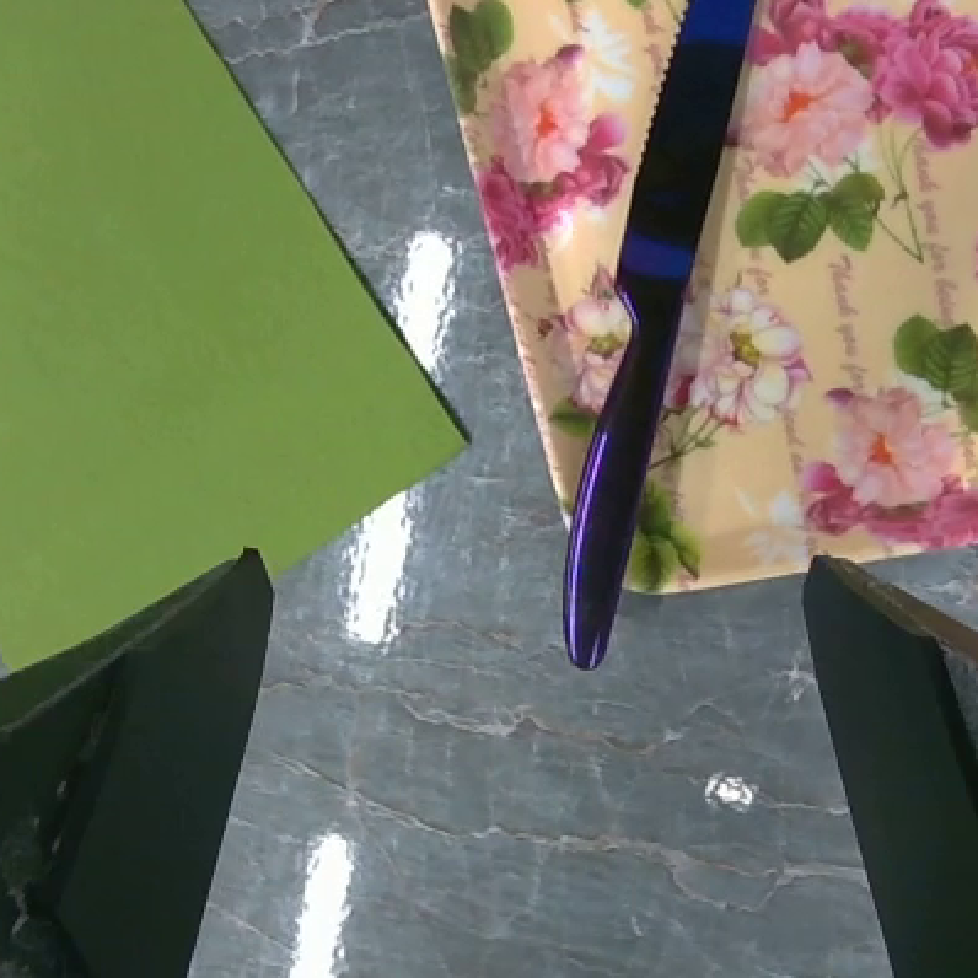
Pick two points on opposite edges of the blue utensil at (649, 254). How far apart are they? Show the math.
Real size ~ 1.8 cm
Edges: (622, 248), (691, 264)
Size in the image = sqrt((691 - 622)**2 + (264 - 248)**2) = 71 px
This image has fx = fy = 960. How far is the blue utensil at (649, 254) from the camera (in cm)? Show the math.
Distance = focal length * real size / size in the image = 960 * 1.8 / 71 = 24.3 cm
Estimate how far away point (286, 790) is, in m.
0.328
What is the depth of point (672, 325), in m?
0.249
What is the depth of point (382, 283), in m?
0.285
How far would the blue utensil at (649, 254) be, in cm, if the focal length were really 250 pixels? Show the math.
Distance = focal length * real size / size in the image = 250 * 1.8 / 71 = 6.3 cm
